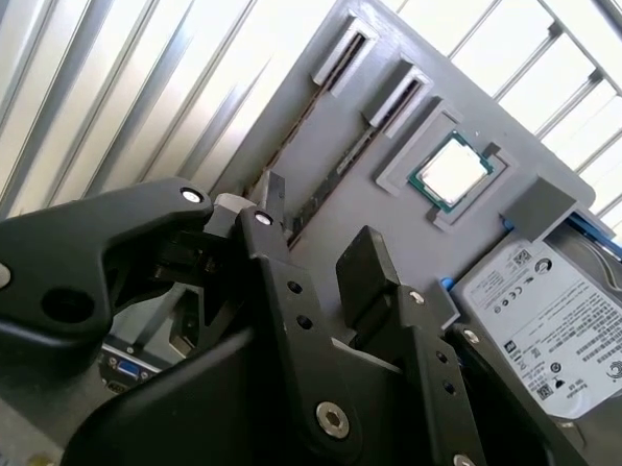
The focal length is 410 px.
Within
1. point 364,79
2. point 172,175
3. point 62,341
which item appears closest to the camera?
point 62,341

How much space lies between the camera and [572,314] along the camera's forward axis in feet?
0.682

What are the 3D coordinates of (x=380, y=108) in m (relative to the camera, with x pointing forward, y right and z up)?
(0.209, 0.035, 0.063)

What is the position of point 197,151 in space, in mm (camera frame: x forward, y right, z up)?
(242, -67, 48)

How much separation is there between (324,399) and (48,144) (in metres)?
0.244

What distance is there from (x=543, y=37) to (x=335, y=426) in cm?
24.6

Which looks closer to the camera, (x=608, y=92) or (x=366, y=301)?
(x=366, y=301)

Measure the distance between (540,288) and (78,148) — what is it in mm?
275

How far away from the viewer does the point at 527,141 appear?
0.246 metres

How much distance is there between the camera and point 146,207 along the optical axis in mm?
93

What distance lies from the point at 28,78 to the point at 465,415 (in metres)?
0.259

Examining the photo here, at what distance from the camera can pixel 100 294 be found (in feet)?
0.213

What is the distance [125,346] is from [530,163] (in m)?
0.306

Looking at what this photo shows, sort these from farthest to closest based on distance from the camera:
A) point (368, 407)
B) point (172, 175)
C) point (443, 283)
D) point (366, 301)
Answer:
point (443, 283), point (172, 175), point (366, 301), point (368, 407)

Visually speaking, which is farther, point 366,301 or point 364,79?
point 364,79

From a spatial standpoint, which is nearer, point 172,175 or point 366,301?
point 366,301

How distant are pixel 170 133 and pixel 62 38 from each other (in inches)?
2.80

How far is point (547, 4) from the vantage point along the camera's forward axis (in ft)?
0.715

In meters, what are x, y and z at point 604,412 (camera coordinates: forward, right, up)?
(0.177, 0.125, -0.076)

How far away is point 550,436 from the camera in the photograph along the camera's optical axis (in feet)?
0.284

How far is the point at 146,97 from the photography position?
226 mm

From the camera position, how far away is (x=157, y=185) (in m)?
0.105

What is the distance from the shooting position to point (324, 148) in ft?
0.789
